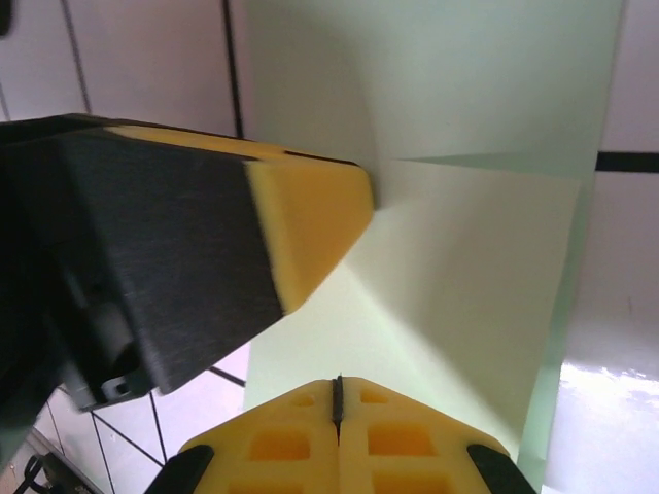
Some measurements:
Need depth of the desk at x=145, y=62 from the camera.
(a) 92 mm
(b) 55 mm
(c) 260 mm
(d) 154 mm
d
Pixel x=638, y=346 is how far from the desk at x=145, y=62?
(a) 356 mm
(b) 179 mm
b
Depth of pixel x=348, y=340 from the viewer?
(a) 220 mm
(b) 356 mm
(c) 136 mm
c
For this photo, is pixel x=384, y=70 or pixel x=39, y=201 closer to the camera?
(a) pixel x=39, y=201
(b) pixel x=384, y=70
a
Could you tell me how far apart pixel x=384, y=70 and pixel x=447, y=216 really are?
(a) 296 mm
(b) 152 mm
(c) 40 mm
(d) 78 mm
c
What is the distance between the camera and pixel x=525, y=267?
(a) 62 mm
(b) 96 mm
b
